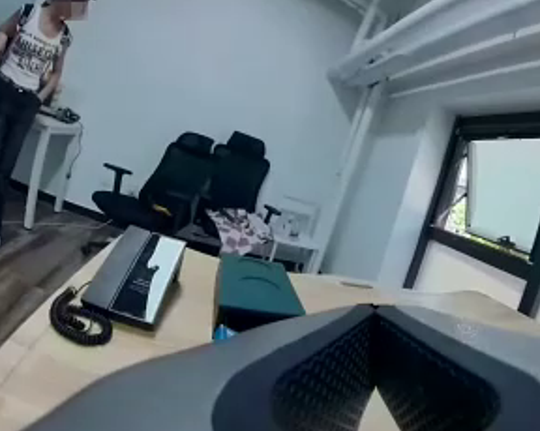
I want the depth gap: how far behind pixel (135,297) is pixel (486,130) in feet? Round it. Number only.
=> 3
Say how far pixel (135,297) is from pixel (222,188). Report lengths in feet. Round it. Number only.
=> 7
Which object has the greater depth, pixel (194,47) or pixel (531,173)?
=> pixel (194,47)
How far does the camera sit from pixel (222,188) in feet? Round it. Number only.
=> 8
